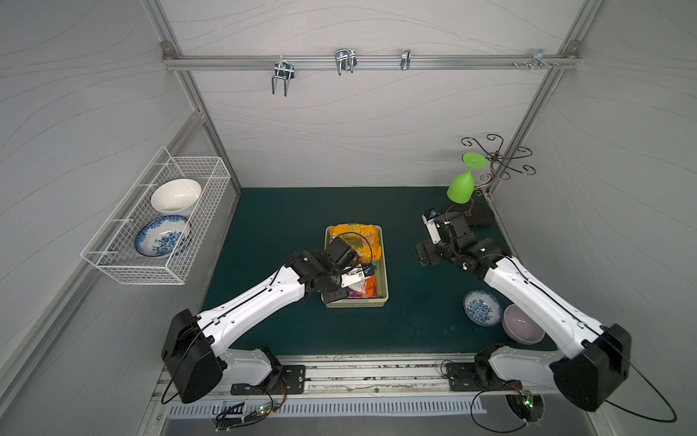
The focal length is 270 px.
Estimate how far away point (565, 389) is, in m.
0.447
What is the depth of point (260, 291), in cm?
47.8
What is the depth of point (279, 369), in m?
0.675
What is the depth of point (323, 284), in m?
0.542
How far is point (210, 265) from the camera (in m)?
1.035
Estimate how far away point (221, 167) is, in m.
0.784
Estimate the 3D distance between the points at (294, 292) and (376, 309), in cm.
44.5
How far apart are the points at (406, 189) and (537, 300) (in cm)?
86.2
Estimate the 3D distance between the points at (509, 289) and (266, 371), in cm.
56.1
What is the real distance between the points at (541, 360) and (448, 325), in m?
0.345
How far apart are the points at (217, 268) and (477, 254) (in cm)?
88.6
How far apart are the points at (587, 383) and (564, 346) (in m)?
0.052
